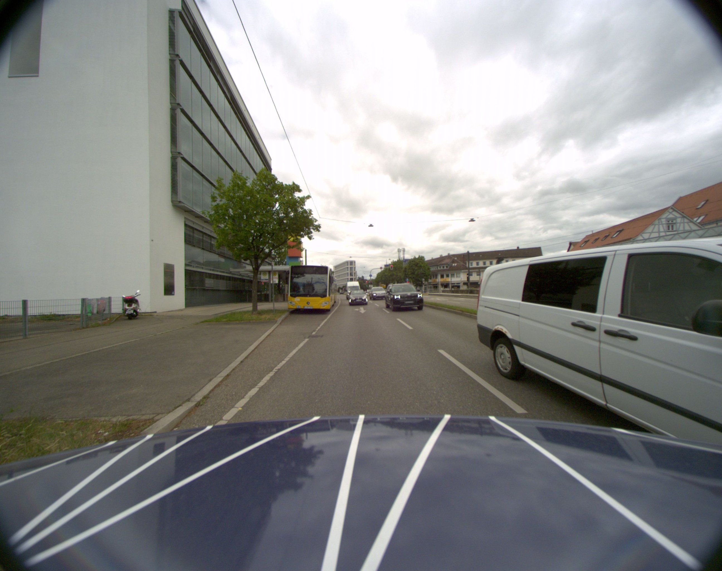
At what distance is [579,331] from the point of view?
8.67ft

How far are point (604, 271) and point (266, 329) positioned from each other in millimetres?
10091

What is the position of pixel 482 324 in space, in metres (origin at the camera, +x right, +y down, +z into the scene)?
(2.18, 0.65, 4.61)

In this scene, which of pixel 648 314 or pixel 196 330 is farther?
pixel 196 330

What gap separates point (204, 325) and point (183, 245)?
32.2 feet

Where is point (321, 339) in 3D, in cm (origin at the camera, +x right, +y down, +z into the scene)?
(-141, 175, 866)

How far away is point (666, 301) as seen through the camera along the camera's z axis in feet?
6.42

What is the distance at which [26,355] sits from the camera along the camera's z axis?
6232mm

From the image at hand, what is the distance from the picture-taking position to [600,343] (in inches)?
93.6

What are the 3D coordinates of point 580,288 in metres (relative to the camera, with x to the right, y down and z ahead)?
(2.33, 0.00, 2.71)

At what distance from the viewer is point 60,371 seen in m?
5.14

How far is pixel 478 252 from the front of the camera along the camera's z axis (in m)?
78.0

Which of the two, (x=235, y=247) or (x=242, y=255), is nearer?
(x=235, y=247)

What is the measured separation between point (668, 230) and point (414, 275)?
49429 mm

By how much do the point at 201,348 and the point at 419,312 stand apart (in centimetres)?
1175

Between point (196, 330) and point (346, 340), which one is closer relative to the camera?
point (346, 340)

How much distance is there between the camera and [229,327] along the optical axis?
1061cm

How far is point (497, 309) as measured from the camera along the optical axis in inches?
165

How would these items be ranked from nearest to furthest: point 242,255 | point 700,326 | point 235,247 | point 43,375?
point 700,326, point 43,375, point 235,247, point 242,255

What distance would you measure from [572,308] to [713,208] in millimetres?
62597

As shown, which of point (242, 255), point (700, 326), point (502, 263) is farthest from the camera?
point (502, 263)

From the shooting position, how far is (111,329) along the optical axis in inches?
384

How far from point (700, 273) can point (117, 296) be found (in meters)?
20.5
